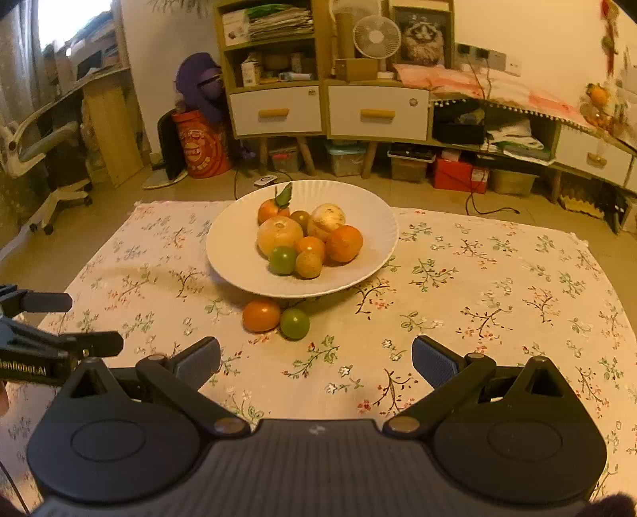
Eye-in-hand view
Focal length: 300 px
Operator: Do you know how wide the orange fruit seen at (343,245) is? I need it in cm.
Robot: 3.3 cm.
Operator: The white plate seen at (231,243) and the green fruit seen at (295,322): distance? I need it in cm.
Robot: 13.1 cm.
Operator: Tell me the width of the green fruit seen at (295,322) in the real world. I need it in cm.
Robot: 2.7 cm.
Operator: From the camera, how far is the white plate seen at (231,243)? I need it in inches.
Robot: 12.9 in.
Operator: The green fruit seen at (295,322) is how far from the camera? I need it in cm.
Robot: 25.5 cm.
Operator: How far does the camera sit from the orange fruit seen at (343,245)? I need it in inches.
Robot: 11.2 in.
